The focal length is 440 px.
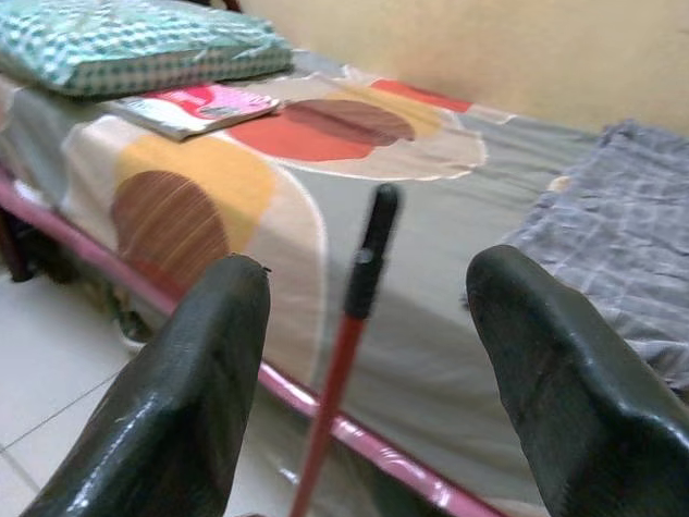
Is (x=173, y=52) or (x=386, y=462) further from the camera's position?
(x=173, y=52)

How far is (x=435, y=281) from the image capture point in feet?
1.708

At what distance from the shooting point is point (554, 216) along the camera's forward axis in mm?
629

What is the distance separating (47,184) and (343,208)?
2.034 feet

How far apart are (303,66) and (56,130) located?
659mm

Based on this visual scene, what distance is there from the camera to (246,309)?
0.079 meters

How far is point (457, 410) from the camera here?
0.503m

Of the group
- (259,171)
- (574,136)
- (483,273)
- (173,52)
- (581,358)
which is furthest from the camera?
(574,136)

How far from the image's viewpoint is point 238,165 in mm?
681

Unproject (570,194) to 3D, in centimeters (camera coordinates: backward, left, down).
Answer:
(-70.9, -36.4, -10.4)

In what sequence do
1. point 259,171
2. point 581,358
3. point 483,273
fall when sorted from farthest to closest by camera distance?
point 259,171, point 483,273, point 581,358

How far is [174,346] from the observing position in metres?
0.064

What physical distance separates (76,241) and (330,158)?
51.3 centimetres

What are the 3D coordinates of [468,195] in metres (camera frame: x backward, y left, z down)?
(-0.722, -0.203, -0.104)

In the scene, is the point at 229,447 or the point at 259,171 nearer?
the point at 229,447

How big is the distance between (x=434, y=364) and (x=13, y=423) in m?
0.869

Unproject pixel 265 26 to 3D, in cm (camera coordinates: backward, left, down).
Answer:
(-111.6, 20.2, -59.0)

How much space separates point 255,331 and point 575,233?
1.980 ft

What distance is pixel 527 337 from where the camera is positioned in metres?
0.076

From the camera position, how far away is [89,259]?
2.734 ft

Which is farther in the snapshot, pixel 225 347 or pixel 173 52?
pixel 173 52

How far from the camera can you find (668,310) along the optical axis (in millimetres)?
476

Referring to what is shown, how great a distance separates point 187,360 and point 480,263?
0.063m
